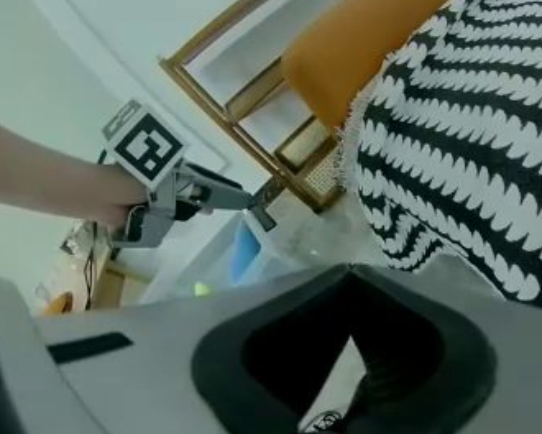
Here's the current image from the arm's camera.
I want the one farther from the camera, the spot at (x=342, y=60) or the spot at (x=491, y=244). spot at (x=342, y=60)
Estimate, in the real 3D scene, the distance from the spot at (x=145, y=15) to the spot at (x=238, y=63). [cm] No need to be exact. Leave out the unit. 39
camera distance: the spot at (x=238, y=63) less than the spot at (x=183, y=285)? Answer yes or no. Yes.
